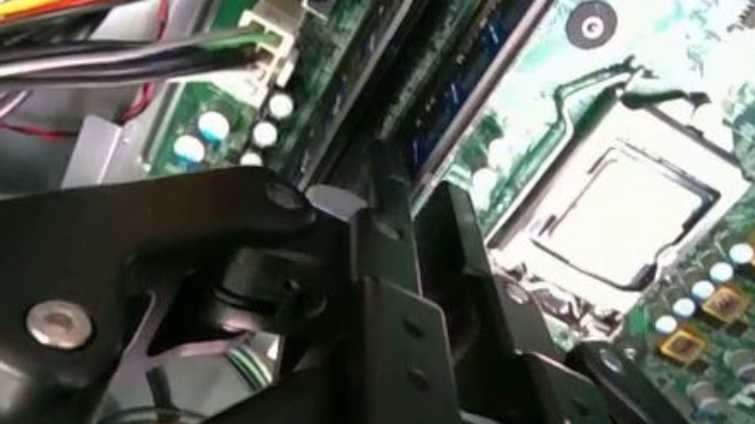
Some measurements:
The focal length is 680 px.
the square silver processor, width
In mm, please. 56
